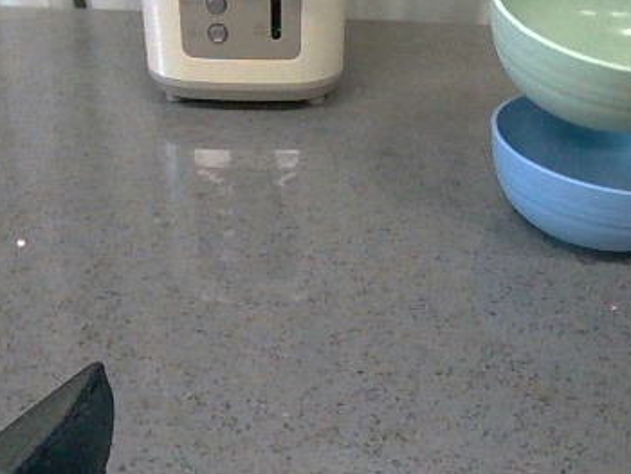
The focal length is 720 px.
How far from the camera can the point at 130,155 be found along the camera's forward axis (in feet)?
1.593

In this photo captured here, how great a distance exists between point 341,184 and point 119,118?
0.188m

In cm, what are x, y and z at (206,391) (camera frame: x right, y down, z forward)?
(-4.5, 6.4, 30.1)

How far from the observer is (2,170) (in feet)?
1.520

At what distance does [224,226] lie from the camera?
0.412 m

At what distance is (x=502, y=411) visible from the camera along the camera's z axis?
29.5 cm

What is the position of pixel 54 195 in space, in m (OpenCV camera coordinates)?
(-0.157, -0.025, 0.438)

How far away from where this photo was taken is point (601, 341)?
332 mm

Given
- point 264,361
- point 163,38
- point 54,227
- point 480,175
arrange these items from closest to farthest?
point 264,361
point 54,227
point 480,175
point 163,38

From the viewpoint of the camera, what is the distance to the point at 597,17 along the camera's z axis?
0.422 meters

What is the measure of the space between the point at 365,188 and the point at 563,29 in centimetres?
15.1

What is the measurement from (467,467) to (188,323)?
143 millimetres

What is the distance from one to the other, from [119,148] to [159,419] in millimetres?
254

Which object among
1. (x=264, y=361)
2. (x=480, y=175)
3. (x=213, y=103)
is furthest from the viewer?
(x=213, y=103)

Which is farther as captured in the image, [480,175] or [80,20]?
[80,20]

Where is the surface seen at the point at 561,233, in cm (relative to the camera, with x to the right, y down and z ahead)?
(13.0, -0.2, 37.7)

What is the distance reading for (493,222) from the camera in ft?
1.379

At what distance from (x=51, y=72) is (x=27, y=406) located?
39.7 centimetres

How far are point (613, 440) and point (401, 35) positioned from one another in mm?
535

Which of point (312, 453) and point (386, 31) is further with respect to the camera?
point (386, 31)

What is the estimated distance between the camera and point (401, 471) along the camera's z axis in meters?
0.268

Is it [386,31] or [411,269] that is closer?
[411,269]

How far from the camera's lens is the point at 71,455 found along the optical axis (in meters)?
0.087
